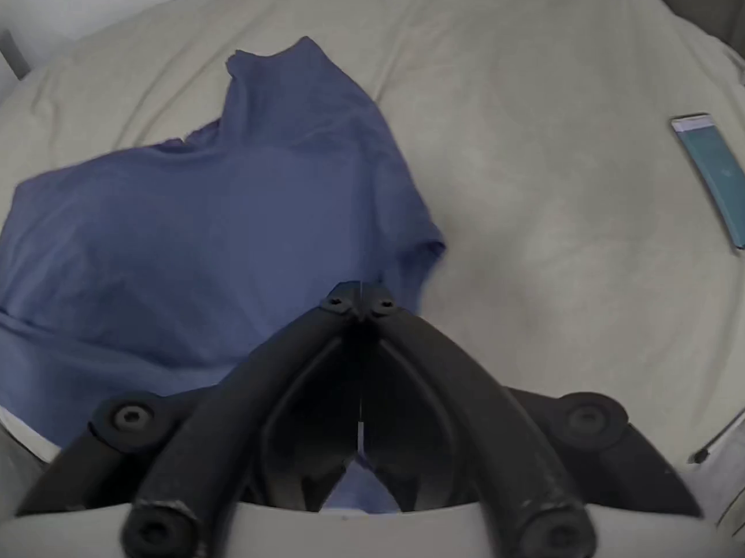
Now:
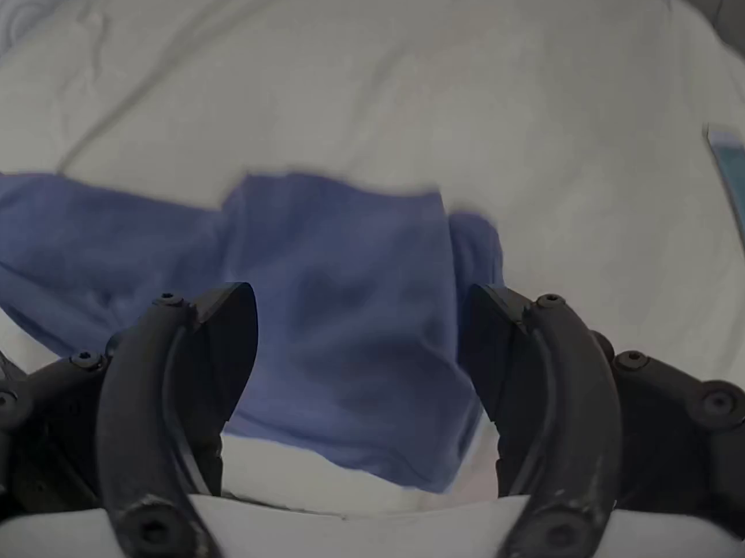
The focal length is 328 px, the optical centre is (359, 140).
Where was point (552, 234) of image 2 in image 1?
[513, 289]
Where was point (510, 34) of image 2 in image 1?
[450, 63]
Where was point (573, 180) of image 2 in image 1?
[531, 224]
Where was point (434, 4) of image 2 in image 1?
[368, 44]
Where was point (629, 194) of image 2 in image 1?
[593, 224]
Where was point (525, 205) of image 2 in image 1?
[482, 264]
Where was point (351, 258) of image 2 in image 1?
hidden
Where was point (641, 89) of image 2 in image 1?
[597, 94]
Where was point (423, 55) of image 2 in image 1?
[361, 109]
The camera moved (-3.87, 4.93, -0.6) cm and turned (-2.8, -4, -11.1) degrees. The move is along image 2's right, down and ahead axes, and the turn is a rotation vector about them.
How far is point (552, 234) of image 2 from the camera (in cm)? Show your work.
In image 1: (513, 289)
Lens distortion: too large to triangulate
Depth by eye ≈ 20.8 cm
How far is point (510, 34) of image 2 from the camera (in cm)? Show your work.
In image 1: (450, 63)
Lens distortion: too large to triangulate
Depth by eye ≈ 38.4 cm
